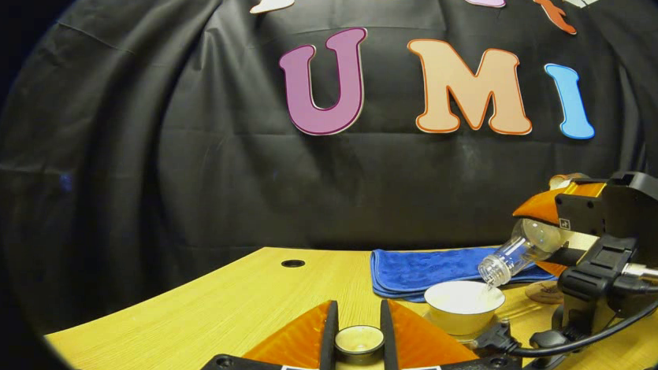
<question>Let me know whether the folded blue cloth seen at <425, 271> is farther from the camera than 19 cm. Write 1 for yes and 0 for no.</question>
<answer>1</answer>
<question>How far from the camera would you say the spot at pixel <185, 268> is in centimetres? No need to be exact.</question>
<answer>58 cm.</answer>
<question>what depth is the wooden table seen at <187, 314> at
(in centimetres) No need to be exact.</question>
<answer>25 cm.</answer>
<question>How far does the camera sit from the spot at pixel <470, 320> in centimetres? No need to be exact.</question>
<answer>17 cm.</answer>
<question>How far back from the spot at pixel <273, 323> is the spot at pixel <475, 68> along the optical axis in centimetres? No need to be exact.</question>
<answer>27 cm.</answer>
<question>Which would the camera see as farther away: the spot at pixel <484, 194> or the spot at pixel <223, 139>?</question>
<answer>The spot at pixel <223, 139>.</answer>
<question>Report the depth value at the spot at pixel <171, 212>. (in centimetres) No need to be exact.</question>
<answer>57 cm.</answer>
